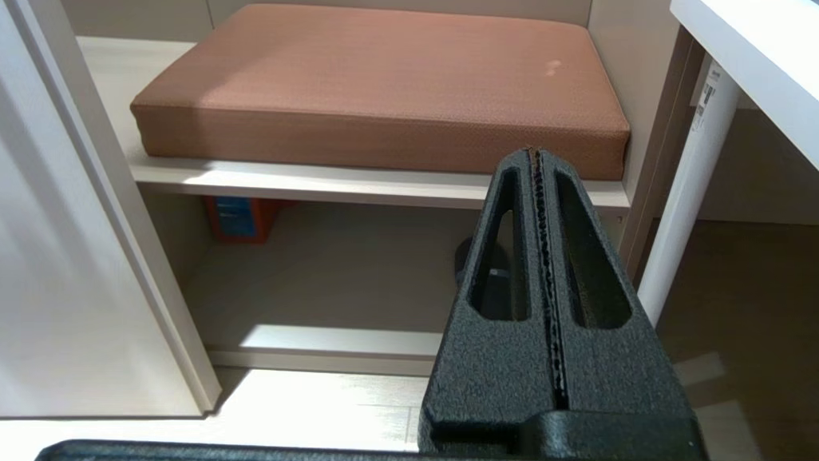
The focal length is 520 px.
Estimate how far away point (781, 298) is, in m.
1.125
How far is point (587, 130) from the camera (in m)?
0.694
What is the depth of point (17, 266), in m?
0.654
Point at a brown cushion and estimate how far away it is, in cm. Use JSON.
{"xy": [385, 85], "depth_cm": 74.3}
